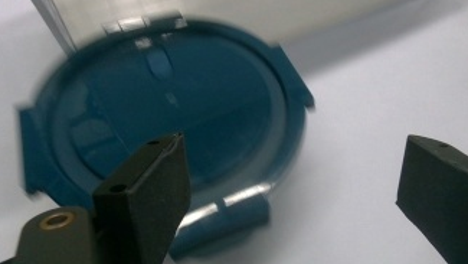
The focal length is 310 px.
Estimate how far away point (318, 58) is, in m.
0.293
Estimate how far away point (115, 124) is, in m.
0.162
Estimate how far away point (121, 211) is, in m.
0.070
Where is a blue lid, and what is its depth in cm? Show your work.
Position in the image: (164, 78)
Endpoints: (20, 112), (304, 116)
Span in pixels = √((304 − 20)² + (116 − 112)²) = 284 px
True span ≈ 14.9 cm
Distance = focal length × true span / span in pixels = 310 × 14.9 / 284 = 16.3 cm
